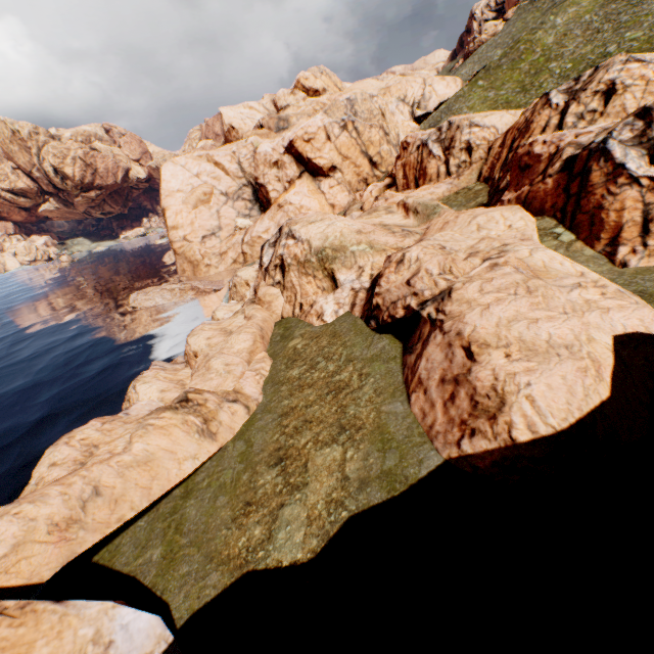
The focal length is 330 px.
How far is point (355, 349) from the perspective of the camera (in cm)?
1888

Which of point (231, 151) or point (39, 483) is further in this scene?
point (231, 151)

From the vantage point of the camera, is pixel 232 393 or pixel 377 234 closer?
pixel 232 393

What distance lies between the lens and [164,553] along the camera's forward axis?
12.6 m

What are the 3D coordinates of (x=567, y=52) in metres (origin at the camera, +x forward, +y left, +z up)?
(55.47, -40.82, 46.54)

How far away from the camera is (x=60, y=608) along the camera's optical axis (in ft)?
30.6

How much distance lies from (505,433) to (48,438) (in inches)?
1121

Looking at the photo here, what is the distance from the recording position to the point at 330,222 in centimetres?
2677

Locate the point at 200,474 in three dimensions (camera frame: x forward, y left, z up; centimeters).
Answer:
(1566, 605, -707)

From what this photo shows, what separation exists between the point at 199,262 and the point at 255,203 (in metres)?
17.4

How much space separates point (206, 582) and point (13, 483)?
17147 mm

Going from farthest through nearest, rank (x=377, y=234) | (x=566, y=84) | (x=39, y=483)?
(x=566, y=84)
(x=377, y=234)
(x=39, y=483)

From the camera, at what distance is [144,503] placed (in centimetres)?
1348

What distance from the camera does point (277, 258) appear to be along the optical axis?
2805 cm

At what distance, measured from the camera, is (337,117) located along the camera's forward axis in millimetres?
57156

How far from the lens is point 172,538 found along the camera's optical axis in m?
13.1

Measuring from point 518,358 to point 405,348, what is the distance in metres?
6.43

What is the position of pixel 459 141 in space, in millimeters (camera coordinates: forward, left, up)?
(39875, -16137, 22617)

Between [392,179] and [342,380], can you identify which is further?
[392,179]

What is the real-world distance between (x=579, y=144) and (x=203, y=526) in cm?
2817

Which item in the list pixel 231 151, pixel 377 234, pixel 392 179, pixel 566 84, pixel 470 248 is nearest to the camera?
pixel 470 248

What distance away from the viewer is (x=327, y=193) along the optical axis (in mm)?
58094

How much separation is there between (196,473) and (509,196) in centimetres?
2699
